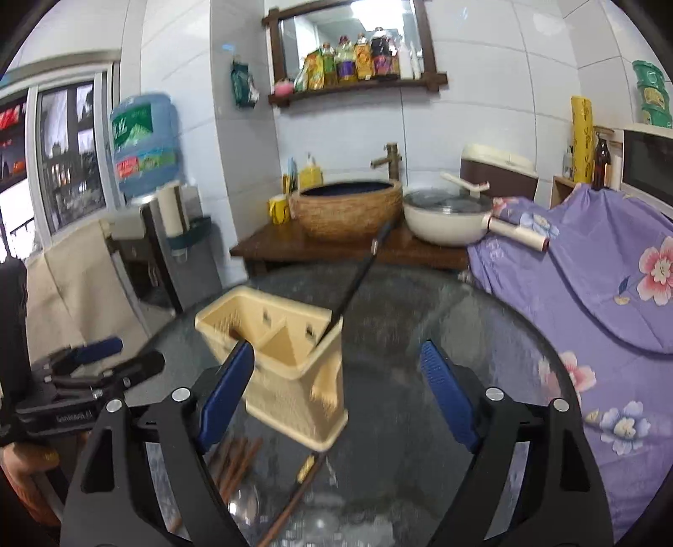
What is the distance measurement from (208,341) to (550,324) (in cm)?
65.7

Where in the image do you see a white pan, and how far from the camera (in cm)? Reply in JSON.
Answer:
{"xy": [448, 219], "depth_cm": 62.3}

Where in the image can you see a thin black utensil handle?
[364,269]

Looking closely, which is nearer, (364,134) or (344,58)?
(344,58)

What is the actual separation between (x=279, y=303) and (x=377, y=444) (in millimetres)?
200

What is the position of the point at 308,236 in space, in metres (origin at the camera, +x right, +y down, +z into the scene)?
(-0.096, -0.124, 0.897)

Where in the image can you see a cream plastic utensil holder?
(286, 362)

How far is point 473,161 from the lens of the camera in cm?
72.6

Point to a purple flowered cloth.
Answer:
[589,286]

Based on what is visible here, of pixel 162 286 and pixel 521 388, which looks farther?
pixel 162 286

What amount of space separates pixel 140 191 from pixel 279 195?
625 mm

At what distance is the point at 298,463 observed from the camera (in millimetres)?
235

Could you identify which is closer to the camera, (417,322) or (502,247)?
(417,322)

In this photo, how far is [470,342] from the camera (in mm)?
376

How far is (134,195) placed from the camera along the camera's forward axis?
730mm

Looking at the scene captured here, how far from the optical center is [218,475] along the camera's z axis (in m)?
0.213

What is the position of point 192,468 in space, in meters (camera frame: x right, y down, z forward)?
(-0.036, 0.049, 0.043)

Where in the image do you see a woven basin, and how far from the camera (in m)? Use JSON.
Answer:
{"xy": [349, 208], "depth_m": 0.725}

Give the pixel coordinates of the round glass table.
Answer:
[442, 320]

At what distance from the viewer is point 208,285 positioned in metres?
1.002

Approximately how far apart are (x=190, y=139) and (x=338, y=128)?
0.623 m

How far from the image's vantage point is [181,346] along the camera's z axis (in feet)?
1.414

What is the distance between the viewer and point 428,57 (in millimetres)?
712
